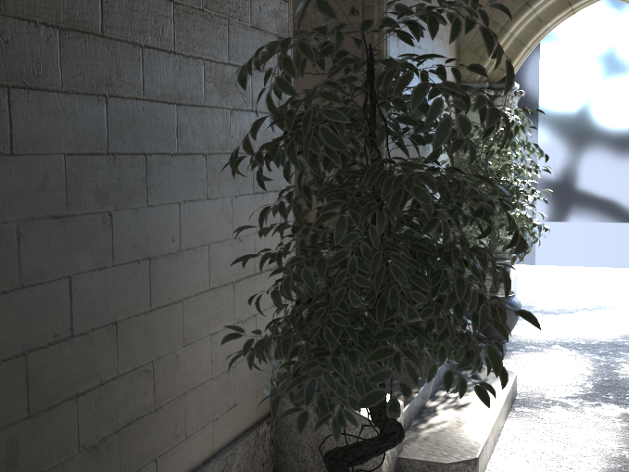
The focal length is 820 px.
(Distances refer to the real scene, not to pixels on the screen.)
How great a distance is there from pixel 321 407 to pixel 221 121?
1.03 meters

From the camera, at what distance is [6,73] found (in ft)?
5.32

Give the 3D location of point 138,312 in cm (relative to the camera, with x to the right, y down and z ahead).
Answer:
(-45, 20, 210)

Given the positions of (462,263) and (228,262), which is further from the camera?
(228,262)

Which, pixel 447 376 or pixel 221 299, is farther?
pixel 221 299

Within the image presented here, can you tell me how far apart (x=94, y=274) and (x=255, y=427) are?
3.55 feet

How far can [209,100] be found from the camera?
96.4 inches

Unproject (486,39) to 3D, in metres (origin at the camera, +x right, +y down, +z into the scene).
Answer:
(0.38, -0.43, 1.83)

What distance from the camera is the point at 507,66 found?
6.16ft

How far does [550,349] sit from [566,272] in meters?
3.52

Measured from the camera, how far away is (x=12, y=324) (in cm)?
165

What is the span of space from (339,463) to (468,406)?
163 cm

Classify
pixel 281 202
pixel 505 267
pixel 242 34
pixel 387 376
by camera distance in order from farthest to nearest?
pixel 242 34
pixel 505 267
pixel 281 202
pixel 387 376

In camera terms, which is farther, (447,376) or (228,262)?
(228,262)

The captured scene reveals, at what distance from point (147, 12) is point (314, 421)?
4.95 feet

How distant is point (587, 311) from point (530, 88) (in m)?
2.42

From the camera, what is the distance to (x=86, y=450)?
1894mm

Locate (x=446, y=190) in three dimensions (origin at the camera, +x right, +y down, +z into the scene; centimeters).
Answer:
(32, -11, 205)

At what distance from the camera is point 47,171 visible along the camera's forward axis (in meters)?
1.75

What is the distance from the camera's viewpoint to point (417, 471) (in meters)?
2.98

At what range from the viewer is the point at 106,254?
1.96 metres

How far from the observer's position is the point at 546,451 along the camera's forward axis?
3.39 metres

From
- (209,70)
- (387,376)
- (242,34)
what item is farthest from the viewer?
(242,34)
